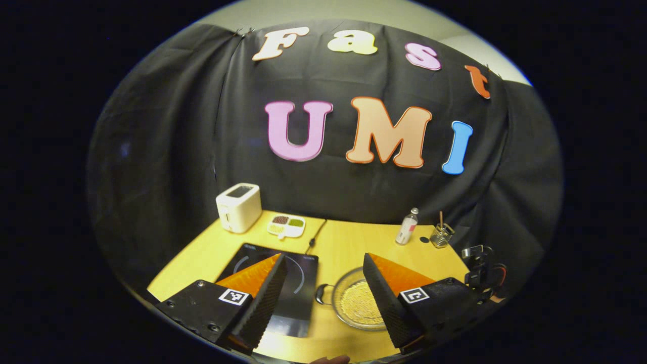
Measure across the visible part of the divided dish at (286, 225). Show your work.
True size: about 15.9 cm
Opposite edges: (267, 225), (304, 228)
Size in pixels = sqrt((304 - 267)^2 + (228 - 225)^2) = 37 px
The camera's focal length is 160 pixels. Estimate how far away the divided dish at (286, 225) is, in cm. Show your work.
Distance from the camera = focal length * true size / size in pixels = 160 * 15.9 / 37 = 68.8 cm
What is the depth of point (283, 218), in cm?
71.7
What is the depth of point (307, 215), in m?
0.768
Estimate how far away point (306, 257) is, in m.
0.462
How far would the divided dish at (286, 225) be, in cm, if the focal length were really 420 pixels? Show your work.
Distance from the camera = focal length * true size / size in pixels = 420 * 15.9 / 37 = 180.5 cm
